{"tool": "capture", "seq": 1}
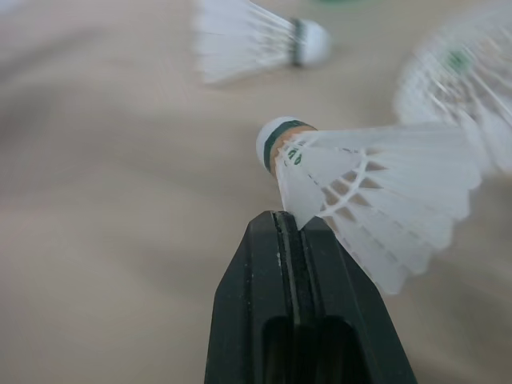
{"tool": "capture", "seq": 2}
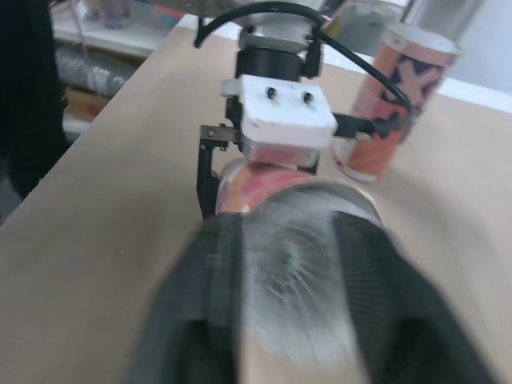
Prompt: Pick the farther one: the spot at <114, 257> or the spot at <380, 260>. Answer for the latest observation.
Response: The spot at <114, 257>

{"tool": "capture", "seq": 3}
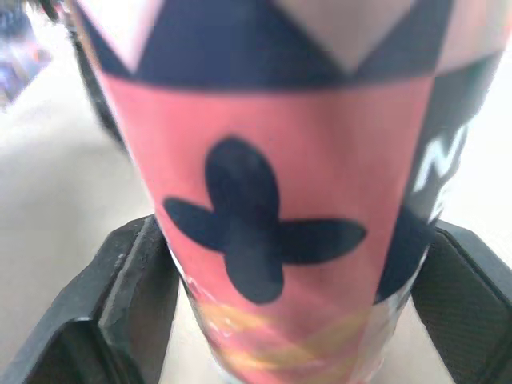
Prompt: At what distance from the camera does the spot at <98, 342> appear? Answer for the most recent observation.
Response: 54 mm

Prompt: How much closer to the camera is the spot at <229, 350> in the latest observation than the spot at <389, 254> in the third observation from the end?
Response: 34 mm

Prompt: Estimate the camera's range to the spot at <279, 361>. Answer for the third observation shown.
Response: 64 mm

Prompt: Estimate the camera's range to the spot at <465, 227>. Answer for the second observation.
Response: 332 mm

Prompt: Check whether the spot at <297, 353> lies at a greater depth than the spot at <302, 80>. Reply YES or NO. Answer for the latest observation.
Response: YES

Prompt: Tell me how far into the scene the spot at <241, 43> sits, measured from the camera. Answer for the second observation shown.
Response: 212 mm

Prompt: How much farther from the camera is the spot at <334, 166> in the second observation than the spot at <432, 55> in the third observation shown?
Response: 321 mm

